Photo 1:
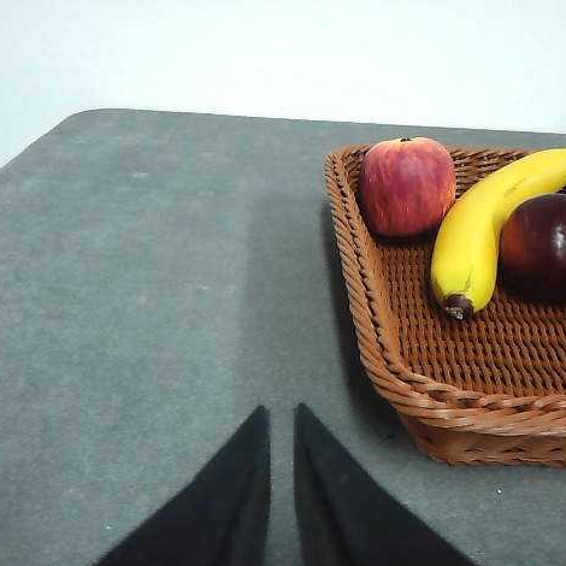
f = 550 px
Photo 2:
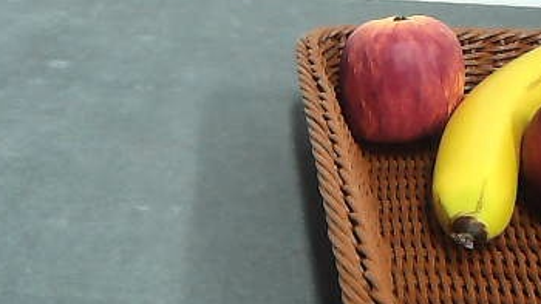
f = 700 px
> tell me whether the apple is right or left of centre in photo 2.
right
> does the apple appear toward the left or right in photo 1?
right
